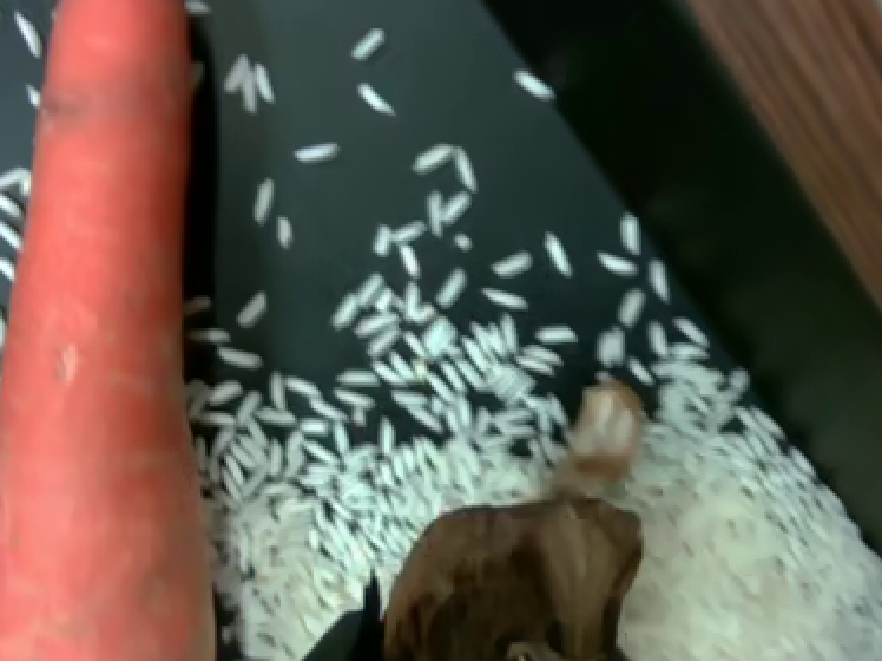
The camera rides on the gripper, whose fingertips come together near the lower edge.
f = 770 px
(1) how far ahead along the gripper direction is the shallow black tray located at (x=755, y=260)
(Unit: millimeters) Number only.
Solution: 41
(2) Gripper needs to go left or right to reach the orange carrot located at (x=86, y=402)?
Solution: left
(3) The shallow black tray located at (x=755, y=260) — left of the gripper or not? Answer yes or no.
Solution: No
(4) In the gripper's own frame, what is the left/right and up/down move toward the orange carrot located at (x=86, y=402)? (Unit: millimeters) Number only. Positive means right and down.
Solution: -55, -21
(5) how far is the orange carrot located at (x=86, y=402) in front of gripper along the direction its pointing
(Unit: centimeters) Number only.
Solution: 2.6
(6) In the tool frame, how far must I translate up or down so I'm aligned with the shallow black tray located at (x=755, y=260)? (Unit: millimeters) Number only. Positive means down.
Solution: -38
